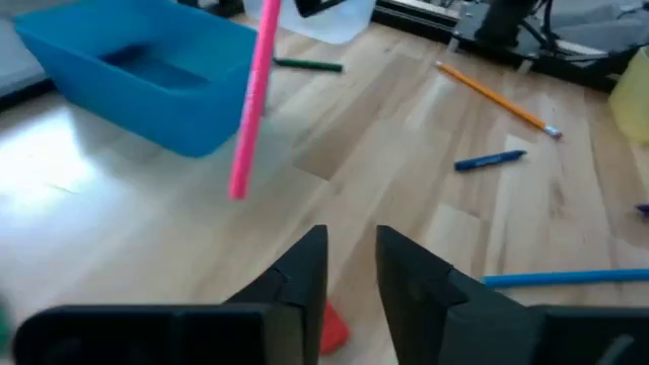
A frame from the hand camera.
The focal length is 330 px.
Q1. Tell me whether the red eraser near (333, 326) is closer to the camera than point (369, 200).
A1. Yes

Q2. Tell me whether point (136, 141) is closer to the camera than point (240, 55).
A2. Yes

Q3. Tell me whether point (215, 66) is closer to the camera than point (166, 187).
A3. No

Q4. Where along the depth axis is point (21, 86), counting from the camera (centimetres)?
A4. 29.3

Q5. Please compute the straight-line distance between the red eraser near (333, 326) and point (166, 187). (in centimetres)
A5. 16.4

